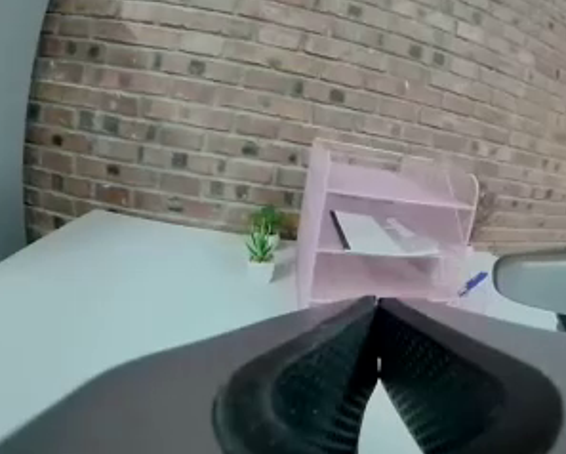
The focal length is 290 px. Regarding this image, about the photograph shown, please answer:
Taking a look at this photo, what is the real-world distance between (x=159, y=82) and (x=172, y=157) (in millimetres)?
185

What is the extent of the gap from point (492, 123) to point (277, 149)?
0.673 metres

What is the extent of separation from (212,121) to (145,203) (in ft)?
0.908

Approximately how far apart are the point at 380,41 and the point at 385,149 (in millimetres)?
300

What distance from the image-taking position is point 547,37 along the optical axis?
1.872 feet

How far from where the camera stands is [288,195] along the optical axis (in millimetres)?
763

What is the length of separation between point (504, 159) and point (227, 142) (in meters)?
0.856

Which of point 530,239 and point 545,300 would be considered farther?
point 530,239

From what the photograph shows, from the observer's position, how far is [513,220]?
81.9 cm

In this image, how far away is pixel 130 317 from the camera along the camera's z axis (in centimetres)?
45.4

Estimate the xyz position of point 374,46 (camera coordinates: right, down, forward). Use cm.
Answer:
(21.9, -46.5, 62.0)

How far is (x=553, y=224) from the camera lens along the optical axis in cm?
83.9

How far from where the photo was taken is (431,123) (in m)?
0.695

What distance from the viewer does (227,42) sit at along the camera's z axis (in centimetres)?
62.3

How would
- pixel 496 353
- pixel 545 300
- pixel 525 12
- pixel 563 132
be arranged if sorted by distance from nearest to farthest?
pixel 496 353, pixel 545 300, pixel 525 12, pixel 563 132

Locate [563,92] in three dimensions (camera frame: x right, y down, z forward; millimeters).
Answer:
(1009, -454, 644)

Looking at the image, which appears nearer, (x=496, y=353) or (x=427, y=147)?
(x=496, y=353)

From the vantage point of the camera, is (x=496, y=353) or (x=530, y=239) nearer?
(x=496, y=353)

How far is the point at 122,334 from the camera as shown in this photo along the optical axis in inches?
16.53

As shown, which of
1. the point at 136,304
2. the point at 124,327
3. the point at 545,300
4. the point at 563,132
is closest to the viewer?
the point at 545,300

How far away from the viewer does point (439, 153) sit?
0.727 meters

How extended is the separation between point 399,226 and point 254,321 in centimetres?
29.1

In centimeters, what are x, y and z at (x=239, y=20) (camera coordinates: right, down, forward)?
(-13.5, -48.9, 60.3)
